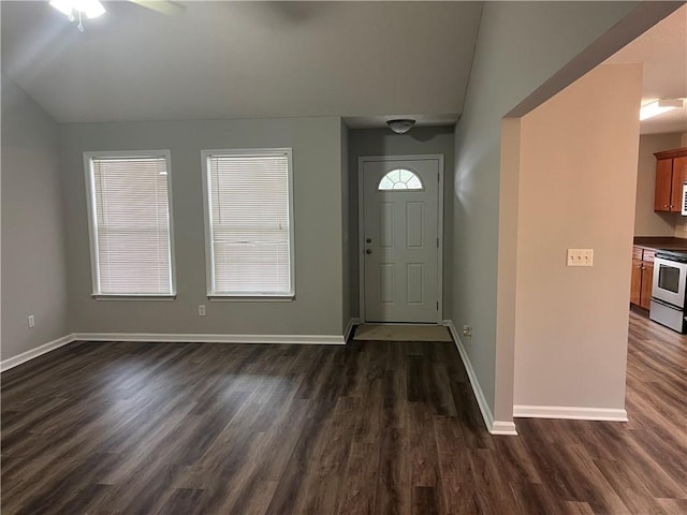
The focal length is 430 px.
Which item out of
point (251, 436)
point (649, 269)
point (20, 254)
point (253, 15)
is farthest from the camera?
point (649, 269)

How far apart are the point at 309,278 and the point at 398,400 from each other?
5.94ft

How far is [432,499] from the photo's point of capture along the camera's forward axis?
2119 mm

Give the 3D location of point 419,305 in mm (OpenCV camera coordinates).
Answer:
(957, 604, 5430)

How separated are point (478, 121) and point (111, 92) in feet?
11.6

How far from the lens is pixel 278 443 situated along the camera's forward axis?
264 centimetres

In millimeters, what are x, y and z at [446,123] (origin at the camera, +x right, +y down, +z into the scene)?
(1181, -1540, 4949)

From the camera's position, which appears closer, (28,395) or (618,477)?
(618,477)

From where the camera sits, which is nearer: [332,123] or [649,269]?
[332,123]

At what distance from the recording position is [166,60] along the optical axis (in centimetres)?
385

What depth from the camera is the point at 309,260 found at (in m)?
4.61

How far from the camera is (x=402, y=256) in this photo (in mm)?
5383

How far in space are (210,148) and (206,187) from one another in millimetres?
412

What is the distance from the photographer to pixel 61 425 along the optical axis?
2.90 metres

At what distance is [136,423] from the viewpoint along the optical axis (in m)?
2.93

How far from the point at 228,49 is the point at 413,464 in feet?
11.5

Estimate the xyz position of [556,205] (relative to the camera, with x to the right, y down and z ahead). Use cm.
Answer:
(139, -34, 279)

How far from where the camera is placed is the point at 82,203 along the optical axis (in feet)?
15.5

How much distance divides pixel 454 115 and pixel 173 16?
2.72 m

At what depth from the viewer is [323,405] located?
3.17 metres

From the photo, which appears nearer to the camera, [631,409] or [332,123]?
[631,409]

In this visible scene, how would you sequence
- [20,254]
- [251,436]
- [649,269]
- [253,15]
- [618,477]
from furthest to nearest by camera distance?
[649,269] → [20,254] → [253,15] → [251,436] → [618,477]

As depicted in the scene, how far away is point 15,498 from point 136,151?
3.47m
